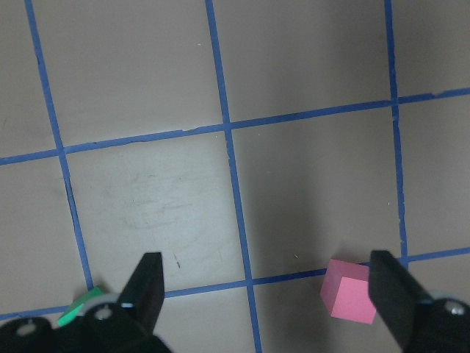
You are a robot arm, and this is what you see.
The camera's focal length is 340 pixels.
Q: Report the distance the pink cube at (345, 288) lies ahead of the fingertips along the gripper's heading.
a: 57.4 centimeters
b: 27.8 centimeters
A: b
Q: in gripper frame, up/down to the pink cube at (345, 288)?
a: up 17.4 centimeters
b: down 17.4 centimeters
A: b
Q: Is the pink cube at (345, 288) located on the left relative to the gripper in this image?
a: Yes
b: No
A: b
